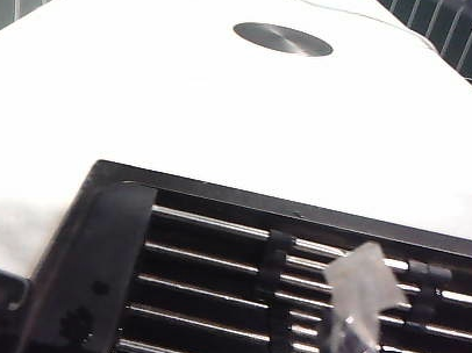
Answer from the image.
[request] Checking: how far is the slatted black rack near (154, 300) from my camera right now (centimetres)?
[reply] 37.9
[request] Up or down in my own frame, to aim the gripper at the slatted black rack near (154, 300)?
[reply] down
